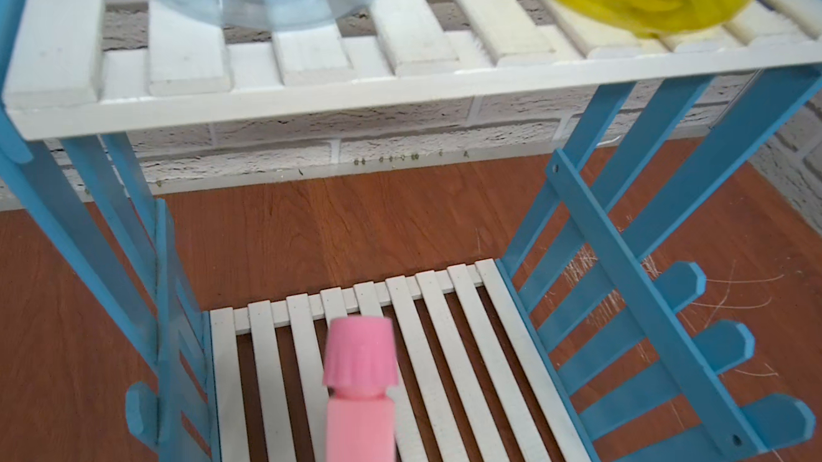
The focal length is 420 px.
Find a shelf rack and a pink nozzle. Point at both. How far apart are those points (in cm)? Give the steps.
Shelf rack: at (25, 81), depth ≈ 9.6 cm
Pink nozzle: at (361, 345), depth ≈ 8.5 cm
Offset in the image plane ≈ 9.5 cm
Depth offset = 9.6 - 8.5 = 1.1 cm
Straight-line distance = sqrt(offset in the image plane^2 + depth offset^2) = sqrt(9.5^2 + 1.1^2) = 9.6 cm
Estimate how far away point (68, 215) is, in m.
0.13
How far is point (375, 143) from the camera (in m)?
0.50
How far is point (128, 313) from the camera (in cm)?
17.5
